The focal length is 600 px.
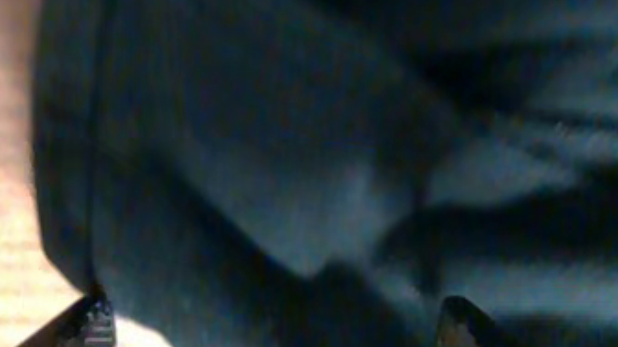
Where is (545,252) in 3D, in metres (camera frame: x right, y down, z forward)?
(0.043, 0.014, 0.115)

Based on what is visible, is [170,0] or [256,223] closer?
[170,0]

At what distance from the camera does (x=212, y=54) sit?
93 mm

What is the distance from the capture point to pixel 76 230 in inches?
4.22

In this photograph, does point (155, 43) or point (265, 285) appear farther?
point (265, 285)

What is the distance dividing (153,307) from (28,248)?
26mm

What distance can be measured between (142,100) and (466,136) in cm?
5.5

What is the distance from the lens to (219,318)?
0.378ft

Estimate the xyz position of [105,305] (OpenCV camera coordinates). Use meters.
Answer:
(-0.032, 0.020, 0.092)

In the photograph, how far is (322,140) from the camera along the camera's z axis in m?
0.102

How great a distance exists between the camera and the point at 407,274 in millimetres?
118

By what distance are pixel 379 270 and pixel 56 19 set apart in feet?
0.241

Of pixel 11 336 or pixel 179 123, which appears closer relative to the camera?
pixel 179 123

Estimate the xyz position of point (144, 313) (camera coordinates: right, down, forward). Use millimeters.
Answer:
(-32, 26, 115)

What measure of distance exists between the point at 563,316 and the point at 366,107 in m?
0.061

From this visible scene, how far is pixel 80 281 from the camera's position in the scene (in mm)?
113

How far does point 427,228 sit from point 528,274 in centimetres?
2.2

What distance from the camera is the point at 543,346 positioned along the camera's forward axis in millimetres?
127

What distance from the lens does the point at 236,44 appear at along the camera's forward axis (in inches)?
3.66

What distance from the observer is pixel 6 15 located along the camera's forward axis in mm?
88

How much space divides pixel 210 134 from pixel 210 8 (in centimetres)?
2.2
